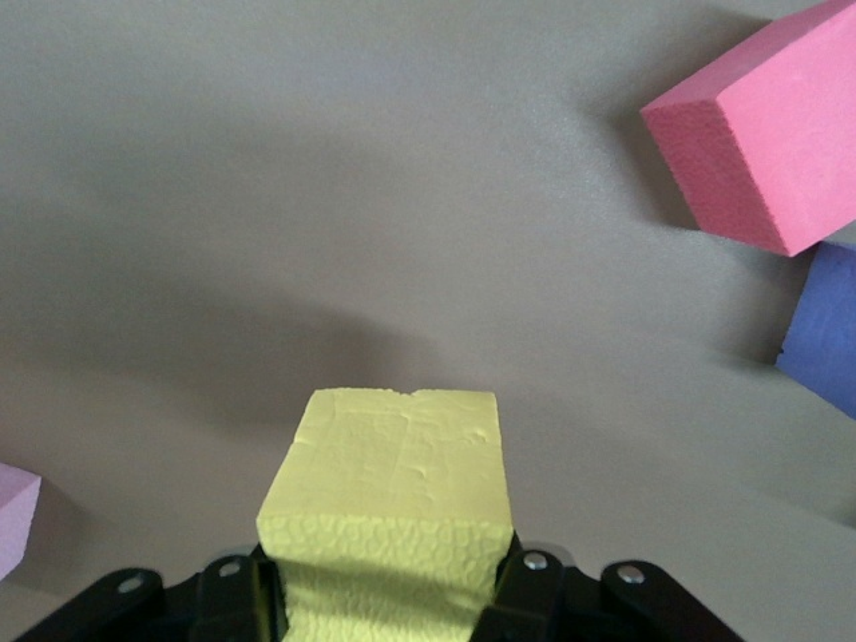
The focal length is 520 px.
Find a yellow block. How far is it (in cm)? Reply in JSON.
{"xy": [395, 494], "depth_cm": 11.8}
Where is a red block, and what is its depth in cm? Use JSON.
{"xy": [761, 133], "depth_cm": 15.9}
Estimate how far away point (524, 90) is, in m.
0.206
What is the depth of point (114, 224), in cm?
22.0
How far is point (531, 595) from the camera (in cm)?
10.0
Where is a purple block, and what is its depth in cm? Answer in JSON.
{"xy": [825, 328], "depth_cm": 21.8}
